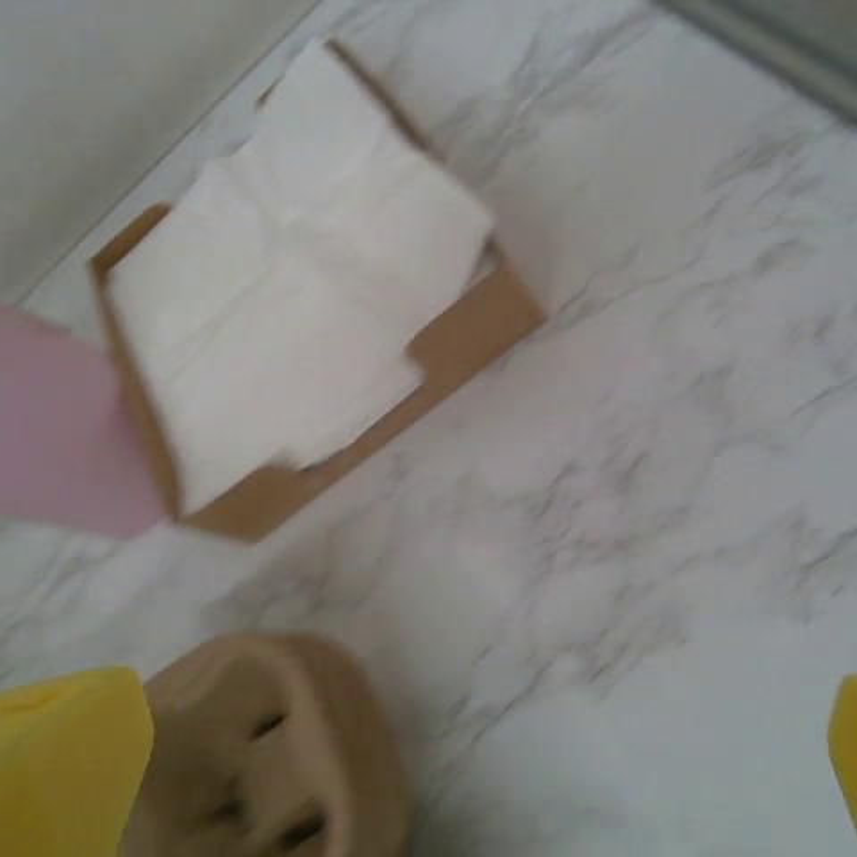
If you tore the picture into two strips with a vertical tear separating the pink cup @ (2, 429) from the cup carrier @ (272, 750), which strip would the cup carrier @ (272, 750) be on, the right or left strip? right
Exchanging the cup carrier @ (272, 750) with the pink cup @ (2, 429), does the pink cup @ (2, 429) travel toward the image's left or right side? right
